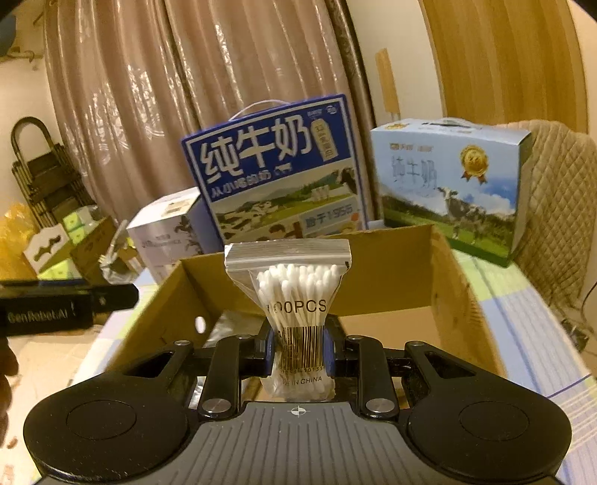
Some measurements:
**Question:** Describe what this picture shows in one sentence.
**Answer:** A black gripper holds a clear bag of cotton swabs in front of an open cardboard box on a table, with printed cartons and shiny curtains behind it.

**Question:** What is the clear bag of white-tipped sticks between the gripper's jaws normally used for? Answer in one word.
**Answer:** Cleaning

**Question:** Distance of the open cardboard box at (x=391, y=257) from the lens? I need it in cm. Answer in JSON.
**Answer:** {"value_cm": 31.2}

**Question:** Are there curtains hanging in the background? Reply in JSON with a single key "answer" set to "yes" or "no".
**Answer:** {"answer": "yes"}

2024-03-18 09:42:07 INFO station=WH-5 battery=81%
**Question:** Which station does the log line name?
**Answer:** The log line names station WH-5.

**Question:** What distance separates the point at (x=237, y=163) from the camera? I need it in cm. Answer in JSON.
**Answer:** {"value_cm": 33.4}

